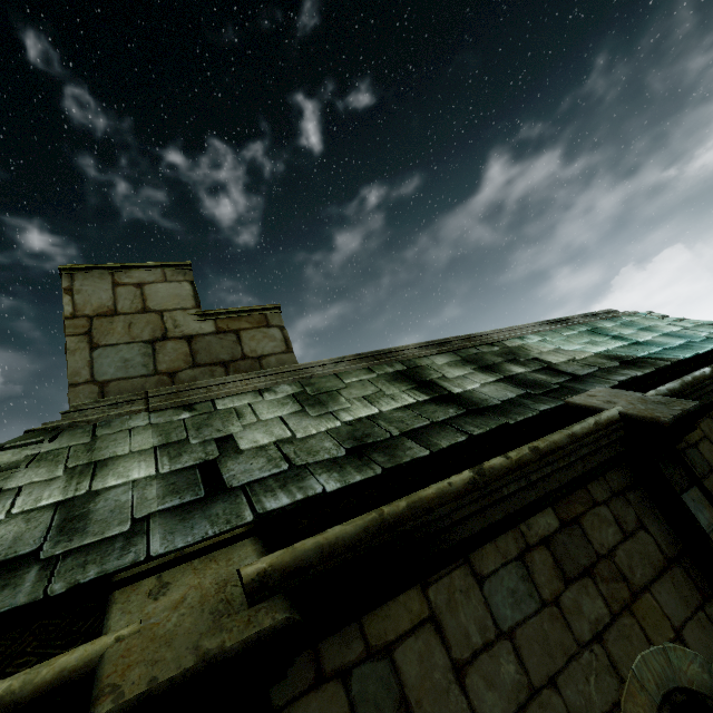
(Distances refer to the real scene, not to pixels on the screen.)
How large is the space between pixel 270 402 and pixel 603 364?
13.5 feet

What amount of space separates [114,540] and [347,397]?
2.13m

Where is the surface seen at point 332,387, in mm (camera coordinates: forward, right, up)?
(3729, -251, -320)

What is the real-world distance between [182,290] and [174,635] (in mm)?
3728

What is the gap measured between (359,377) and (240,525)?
220 cm

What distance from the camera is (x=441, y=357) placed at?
4.61 metres

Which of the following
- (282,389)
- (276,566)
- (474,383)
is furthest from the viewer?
(474,383)

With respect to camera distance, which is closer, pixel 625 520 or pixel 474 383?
pixel 625 520

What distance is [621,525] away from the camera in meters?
2.76

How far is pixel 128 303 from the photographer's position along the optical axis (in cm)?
398

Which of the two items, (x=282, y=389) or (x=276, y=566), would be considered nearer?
(x=276, y=566)

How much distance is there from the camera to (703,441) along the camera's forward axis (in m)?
3.71

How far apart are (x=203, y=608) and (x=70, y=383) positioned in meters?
2.85

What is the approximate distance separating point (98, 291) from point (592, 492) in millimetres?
5176

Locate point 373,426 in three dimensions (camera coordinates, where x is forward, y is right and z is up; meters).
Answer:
(3.08, 0.15, -0.60)

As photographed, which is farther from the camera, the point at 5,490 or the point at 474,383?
the point at 474,383

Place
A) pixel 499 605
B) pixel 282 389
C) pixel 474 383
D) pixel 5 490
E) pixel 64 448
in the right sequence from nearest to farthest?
pixel 499 605 → pixel 5 490 → pixel 64 448 → pixel 282 389 → pixel 474 383

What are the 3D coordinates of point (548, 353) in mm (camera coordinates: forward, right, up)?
(4965, 2676, 39)

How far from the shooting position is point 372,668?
175 cm

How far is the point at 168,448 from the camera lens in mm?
2727

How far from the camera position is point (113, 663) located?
1.34 meters

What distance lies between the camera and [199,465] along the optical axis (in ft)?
8.39

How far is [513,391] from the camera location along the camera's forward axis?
12.3 ft
